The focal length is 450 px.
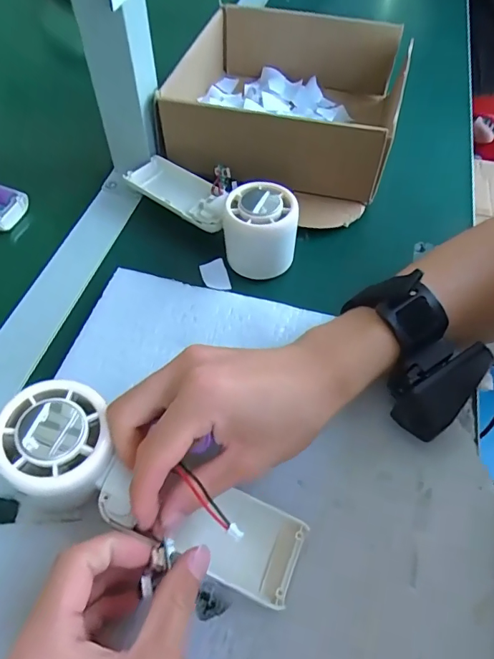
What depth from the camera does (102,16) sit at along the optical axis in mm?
325

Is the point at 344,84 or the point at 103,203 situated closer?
the point at 103,203

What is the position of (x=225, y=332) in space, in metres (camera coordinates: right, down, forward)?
(-0.015, 0.002, 0.318)

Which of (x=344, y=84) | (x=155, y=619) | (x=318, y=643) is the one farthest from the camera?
(x=344, y=84)

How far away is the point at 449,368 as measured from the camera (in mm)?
267

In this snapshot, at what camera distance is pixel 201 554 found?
0.216 meters

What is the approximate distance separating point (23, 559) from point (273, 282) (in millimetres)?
246

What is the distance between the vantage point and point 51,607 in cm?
16.9

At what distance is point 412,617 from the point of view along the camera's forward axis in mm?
224

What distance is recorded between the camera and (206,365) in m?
0.212

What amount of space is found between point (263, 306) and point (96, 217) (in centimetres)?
18.9

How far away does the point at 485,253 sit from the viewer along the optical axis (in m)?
0.291

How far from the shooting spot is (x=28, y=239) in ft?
2.737

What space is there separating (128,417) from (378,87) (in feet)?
1.873

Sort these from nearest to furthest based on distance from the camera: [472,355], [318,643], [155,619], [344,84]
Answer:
1. [155,619]
2. [318,643]
3. [472,355]
4. [344,84]

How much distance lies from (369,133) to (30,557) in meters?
0.367

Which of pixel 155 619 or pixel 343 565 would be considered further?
pixel 343 565

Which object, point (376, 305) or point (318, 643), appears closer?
point (318, 643)

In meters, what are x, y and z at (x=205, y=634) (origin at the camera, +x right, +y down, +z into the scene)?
(-0.021, 0.150, 0.220)

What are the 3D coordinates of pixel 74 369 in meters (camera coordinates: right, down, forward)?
(-0.117, 0.027, 0.303)

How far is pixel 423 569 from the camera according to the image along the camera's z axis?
0.777 feet

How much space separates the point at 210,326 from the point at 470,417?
18.3 cm

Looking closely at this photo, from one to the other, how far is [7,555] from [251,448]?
0.476 feet
